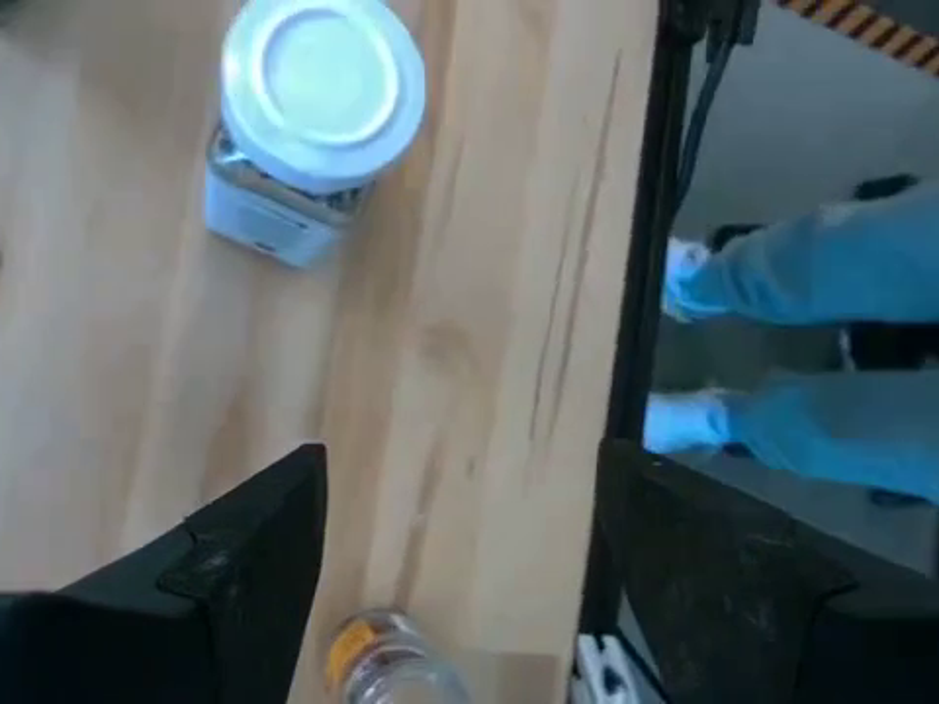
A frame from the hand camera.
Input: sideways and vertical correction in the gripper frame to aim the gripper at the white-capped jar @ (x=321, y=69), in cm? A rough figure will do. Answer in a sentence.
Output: It's 3 cm left and 7 cm up.
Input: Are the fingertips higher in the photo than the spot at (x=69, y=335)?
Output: No.
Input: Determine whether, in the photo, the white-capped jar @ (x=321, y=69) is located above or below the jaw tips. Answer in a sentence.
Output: The white-capped jar @ (x=321, y=69) appears above the jaw tips in the photo.
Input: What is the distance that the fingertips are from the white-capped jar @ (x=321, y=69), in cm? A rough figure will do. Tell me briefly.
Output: Distance from the fingertips to the white-capped jar @ (x=321, y=69): 9 cm.
